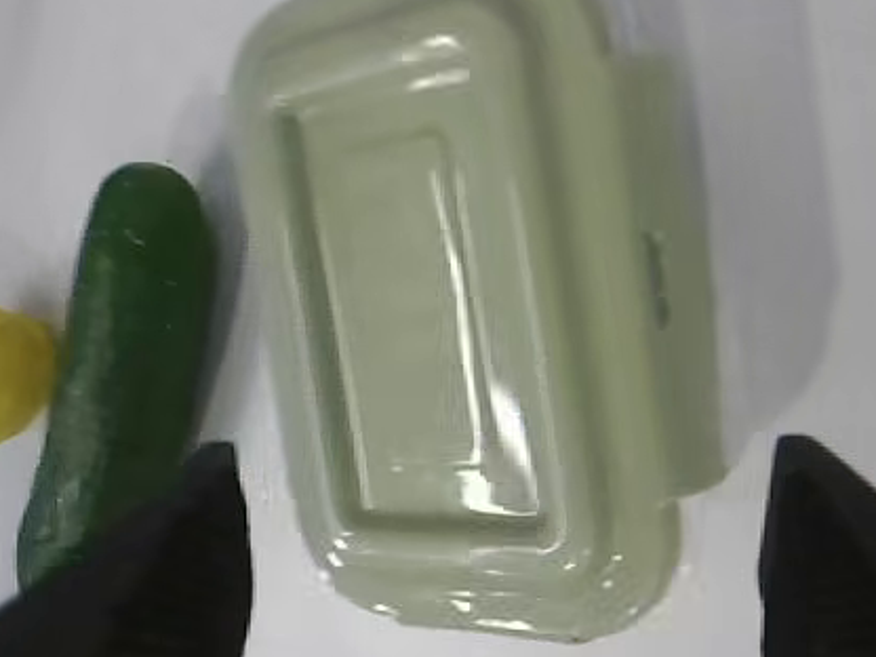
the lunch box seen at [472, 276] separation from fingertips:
0.101 meters.
